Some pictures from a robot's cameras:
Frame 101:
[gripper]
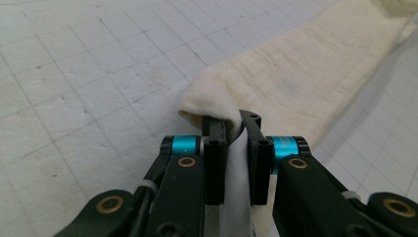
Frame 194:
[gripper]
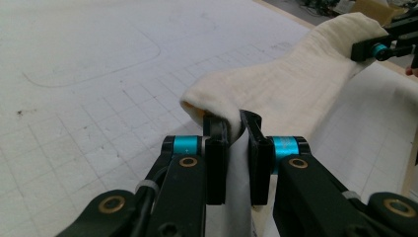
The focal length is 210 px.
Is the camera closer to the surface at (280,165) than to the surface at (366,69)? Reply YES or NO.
YES.
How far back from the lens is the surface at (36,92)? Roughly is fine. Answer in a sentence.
I'd estimate 19cm.
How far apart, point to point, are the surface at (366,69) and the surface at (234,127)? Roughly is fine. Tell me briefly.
approx 37cm
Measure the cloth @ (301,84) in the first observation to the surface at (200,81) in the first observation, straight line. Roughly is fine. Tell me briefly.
Looks like 8cm.
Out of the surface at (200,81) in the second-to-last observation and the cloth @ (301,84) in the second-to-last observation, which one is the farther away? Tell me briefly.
The cloth @ (301,84) in the second-to-last observation.
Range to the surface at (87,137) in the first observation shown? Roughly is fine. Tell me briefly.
10cm or so.
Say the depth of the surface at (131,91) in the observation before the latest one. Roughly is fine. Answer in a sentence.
It's about 12cm away.
